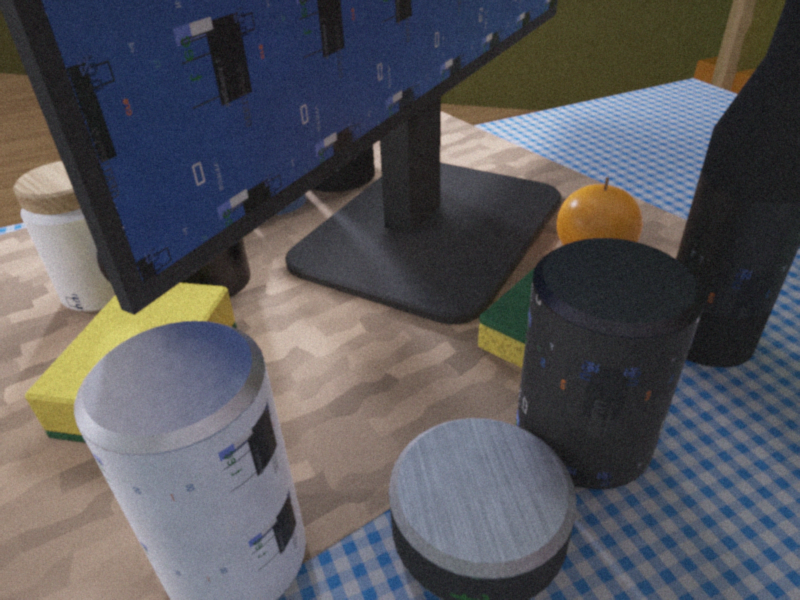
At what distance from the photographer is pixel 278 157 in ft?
1.020

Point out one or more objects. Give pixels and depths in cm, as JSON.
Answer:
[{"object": "monitor", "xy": [269, 125], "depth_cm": 29.8}]

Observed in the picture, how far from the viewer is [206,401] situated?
205 mm

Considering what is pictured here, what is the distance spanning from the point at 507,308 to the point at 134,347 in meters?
0.235

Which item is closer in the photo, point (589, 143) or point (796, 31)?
point (796, 31)

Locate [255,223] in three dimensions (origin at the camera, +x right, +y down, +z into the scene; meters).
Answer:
(-0.074, -0.039, 0.310)

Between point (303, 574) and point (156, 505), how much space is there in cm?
10.0

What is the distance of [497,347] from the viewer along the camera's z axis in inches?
15.29

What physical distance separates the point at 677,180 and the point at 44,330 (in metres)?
0.556

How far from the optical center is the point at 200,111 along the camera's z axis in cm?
25.8

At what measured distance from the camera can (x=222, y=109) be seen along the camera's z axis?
0.269 m

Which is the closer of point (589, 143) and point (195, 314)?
point (195, 314)

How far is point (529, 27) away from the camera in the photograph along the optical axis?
0.585 m

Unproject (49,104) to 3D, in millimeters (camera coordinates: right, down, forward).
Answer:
(-117, -65, 204)

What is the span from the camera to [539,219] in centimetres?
51.2

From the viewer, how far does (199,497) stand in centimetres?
21.1

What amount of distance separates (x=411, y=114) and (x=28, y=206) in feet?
0.852

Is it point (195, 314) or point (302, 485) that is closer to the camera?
point (302, 485)
